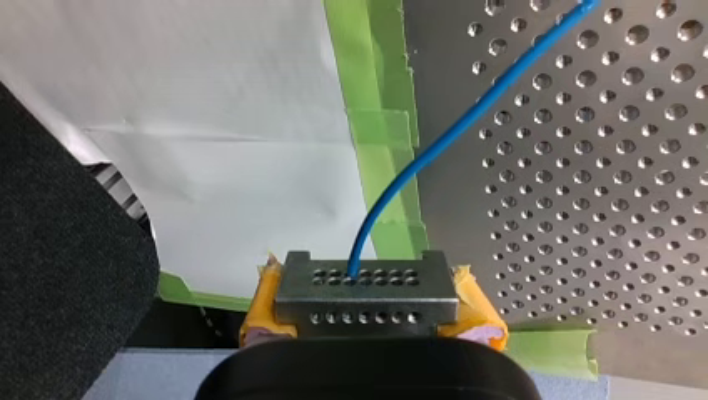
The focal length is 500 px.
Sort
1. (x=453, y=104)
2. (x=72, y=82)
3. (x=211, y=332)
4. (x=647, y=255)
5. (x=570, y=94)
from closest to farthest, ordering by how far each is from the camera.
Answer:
(x=570, y=94) < (x=453, y=104) < (x=647, y=255) < (x=72, y=82) < (x=211, y=332)

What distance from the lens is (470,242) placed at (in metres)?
0.347

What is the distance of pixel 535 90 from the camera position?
0.257 m

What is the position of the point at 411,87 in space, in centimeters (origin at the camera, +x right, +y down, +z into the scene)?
(3.1, -7.1, 27.9)

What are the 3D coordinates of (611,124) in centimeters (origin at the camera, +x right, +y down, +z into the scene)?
(13.0, -4.6, 25.6)

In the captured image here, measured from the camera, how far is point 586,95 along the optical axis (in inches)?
9.85

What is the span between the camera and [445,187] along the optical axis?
32.0cm

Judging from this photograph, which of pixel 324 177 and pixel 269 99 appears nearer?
pixel 269 99

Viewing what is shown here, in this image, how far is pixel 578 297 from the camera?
0.349m

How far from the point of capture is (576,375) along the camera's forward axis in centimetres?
38.8

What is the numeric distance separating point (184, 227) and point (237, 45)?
0.224 metres

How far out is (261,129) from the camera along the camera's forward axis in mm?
348

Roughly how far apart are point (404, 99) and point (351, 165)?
68 millimetres

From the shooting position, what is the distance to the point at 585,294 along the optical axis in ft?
1.131

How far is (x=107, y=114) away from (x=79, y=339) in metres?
0.209

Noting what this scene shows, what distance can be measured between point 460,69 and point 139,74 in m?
0.234

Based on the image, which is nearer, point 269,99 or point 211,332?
point 269,99

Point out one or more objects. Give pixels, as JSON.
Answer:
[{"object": "blue cable", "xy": [434, 142]}]
